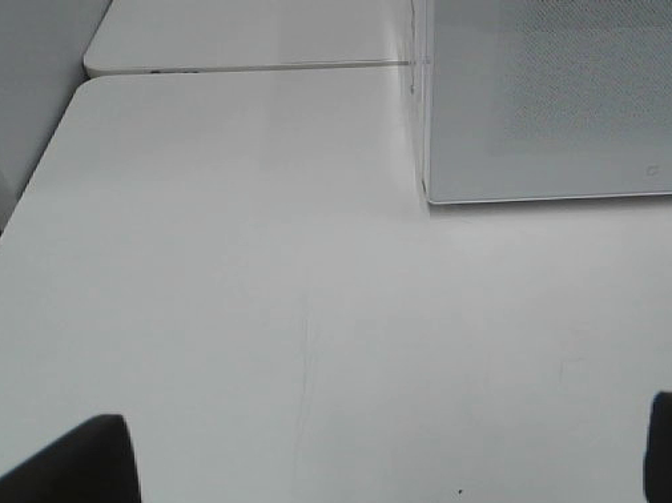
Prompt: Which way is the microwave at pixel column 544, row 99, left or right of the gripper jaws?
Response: right

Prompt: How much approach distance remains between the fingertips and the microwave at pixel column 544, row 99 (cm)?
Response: 37.3

